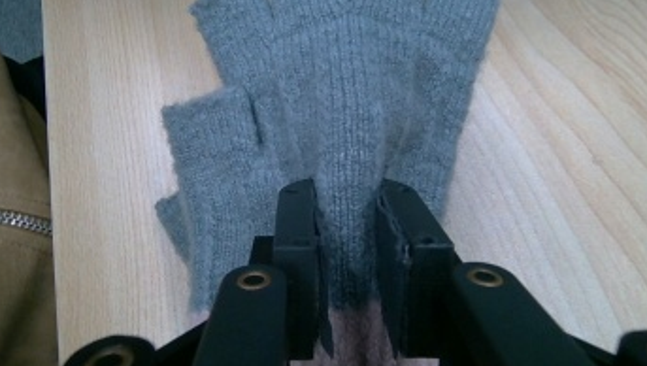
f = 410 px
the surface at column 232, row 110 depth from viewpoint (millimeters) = 142
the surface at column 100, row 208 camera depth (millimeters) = 174
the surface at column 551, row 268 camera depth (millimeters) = 163
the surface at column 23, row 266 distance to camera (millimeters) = 180
